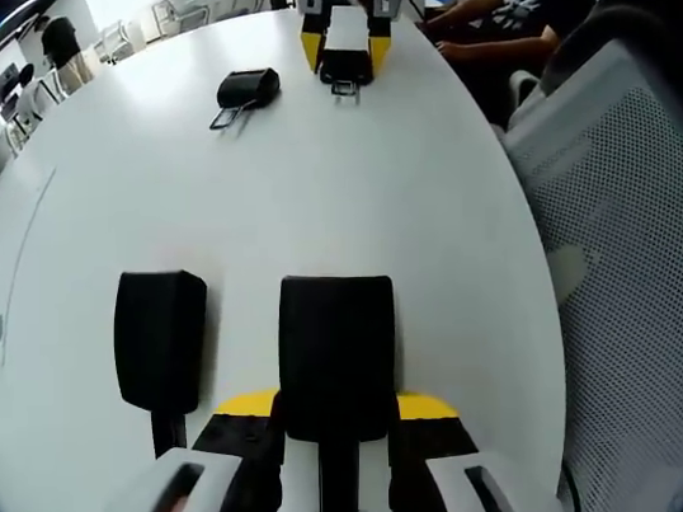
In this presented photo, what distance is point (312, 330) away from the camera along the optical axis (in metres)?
0.10

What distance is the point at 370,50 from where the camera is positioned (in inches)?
8.07

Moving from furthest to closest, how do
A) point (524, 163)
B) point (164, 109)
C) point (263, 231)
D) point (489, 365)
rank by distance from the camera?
point (164, 109), point (524, 163), point (263, 231), point (489, 365)

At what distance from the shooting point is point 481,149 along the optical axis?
0.19 metres

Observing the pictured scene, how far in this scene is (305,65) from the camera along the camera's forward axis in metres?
0.24

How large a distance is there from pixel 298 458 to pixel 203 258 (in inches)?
4.83

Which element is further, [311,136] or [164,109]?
[164,109]

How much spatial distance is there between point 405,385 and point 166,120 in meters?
0.31

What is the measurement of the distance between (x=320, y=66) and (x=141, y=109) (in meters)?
0.23

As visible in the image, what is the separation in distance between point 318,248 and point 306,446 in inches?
4.13

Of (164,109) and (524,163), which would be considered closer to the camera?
(524,163)

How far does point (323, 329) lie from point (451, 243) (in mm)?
96

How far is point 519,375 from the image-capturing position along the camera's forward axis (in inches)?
4.64

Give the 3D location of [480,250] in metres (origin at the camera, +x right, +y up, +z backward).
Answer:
(0.085, 0.004, -0.149)

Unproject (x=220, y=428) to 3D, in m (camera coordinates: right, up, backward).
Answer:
(-0.038, -0.054, -0.066)

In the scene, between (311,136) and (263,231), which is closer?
(263,231)

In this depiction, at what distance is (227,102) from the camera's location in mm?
193

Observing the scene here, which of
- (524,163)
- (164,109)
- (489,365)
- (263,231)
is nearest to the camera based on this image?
(489,365)

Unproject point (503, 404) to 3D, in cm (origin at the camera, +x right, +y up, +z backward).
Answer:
(9.0, -8.0, -11.2)

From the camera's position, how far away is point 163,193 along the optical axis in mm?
168

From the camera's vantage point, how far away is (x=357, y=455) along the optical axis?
0.09 metres

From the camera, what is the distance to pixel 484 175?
0.578 ft

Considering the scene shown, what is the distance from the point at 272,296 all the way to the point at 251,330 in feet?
0.07
